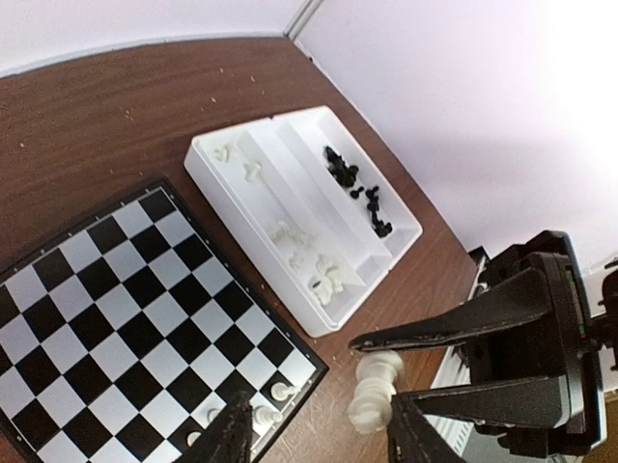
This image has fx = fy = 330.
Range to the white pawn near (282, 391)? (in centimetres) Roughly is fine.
28 centimetres
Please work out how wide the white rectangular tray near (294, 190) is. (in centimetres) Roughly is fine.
27 centimetres
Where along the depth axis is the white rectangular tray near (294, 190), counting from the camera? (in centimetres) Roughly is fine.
44 centimetres
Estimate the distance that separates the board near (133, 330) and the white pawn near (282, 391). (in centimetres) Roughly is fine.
14 centimetres
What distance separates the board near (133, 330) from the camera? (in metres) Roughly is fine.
0.24 metres
